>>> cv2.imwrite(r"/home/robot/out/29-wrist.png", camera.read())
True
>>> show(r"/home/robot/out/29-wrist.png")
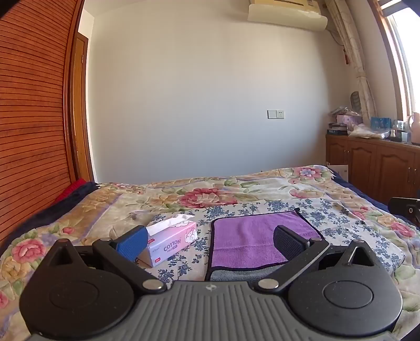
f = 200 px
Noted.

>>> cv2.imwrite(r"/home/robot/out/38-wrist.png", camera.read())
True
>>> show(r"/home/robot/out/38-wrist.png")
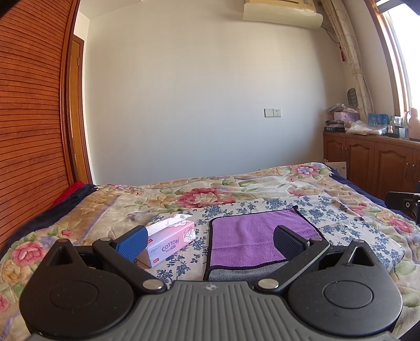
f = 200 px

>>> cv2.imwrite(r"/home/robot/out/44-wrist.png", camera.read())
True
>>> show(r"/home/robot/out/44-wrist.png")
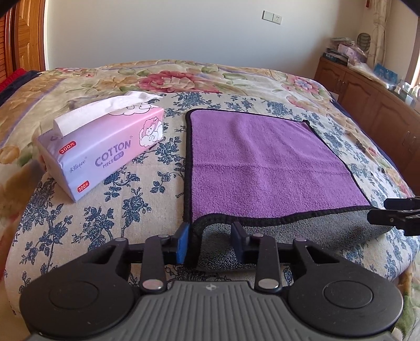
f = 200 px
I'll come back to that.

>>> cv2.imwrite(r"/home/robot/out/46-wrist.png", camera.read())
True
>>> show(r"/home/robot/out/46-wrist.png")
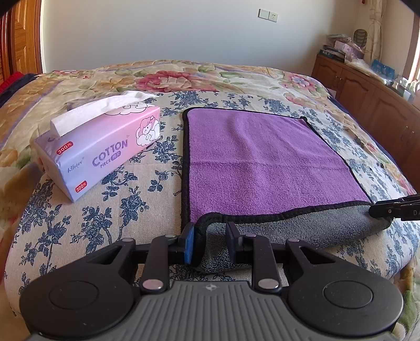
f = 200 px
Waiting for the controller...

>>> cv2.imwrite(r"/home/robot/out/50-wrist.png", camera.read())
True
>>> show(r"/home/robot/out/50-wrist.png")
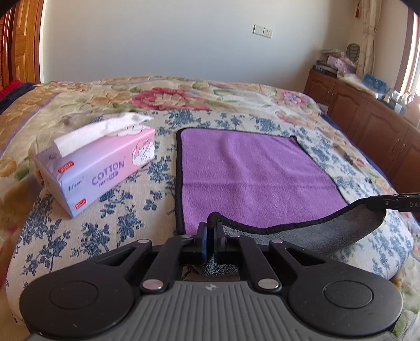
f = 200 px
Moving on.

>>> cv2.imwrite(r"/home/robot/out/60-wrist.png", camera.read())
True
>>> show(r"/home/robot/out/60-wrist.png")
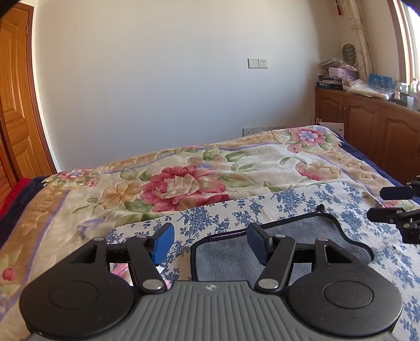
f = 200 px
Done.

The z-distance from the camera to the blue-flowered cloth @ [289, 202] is 445 millimetres.
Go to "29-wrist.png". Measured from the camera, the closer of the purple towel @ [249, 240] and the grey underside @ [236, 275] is the grey underside.
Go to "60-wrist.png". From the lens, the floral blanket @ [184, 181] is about 632 millimetres away.
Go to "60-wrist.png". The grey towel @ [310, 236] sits 328 millimetres from the camera.
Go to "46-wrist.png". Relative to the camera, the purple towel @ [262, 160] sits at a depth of 265 millimetres.
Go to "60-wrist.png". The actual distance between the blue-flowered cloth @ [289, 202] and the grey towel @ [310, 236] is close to 129 millimetres.
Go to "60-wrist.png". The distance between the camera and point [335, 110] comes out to 1325 millimetres.
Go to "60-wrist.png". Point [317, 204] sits 422 millimetres from the camera.
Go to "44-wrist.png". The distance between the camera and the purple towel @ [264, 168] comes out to 257 millimetres.
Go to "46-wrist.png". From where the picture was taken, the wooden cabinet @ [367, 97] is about 954 millimetres away.
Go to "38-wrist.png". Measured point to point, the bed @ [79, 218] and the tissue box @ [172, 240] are 472 millimetres apart.
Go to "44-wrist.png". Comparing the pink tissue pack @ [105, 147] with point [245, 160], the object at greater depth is point [245, 160].
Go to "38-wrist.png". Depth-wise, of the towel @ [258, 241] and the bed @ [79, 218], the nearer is the towel.
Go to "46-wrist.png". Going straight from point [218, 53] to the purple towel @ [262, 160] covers 1473 millimetres.
